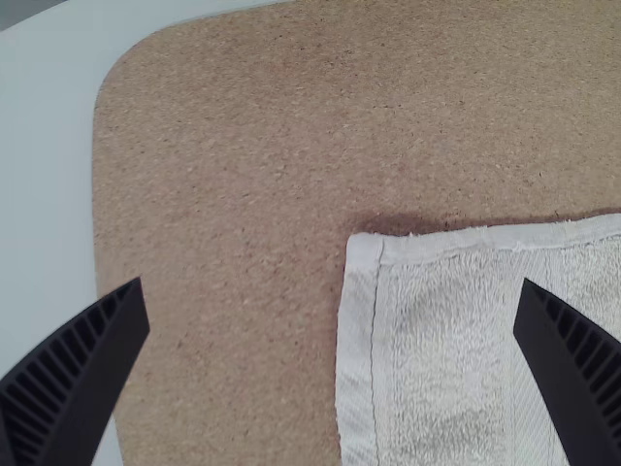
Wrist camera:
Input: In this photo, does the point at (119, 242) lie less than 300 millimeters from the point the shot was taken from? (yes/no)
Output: yes
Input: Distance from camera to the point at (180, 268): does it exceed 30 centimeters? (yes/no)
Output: no
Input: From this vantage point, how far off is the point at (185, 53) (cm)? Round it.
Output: 22 centimeters
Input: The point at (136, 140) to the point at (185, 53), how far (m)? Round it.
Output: 0.05 meters
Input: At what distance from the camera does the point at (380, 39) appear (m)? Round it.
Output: 0.22 meters
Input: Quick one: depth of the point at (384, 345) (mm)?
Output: 196 millimeters
